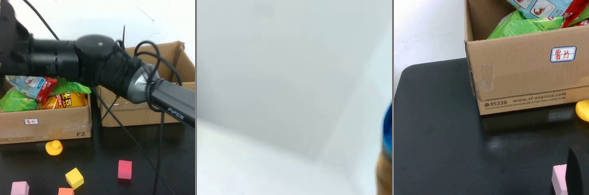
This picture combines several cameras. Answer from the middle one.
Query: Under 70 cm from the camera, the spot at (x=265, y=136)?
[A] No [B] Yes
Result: A
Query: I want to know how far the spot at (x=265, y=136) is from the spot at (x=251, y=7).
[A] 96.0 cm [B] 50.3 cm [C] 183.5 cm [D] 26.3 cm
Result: D
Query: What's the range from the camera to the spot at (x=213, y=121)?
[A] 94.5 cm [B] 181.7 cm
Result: A
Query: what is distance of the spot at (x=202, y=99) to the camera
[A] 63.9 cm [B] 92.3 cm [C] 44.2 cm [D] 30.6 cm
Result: B
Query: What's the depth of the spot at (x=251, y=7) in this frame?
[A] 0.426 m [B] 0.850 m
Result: B
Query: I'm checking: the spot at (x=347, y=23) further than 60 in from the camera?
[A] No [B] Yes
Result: A
